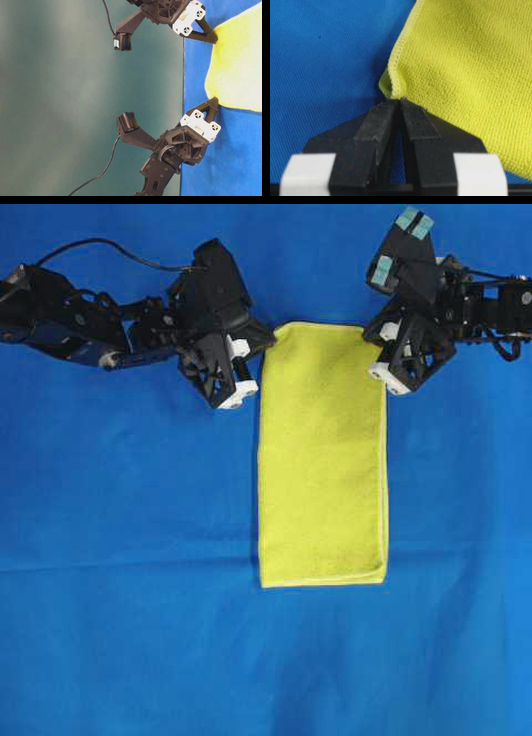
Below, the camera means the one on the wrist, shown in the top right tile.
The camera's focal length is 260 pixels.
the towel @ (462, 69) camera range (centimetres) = 16.1
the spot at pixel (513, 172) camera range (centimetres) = 14.2
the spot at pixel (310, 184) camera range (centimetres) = 6.5
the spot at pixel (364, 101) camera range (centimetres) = 13.7
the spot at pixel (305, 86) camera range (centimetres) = 13.8
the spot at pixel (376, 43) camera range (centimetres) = 14.9
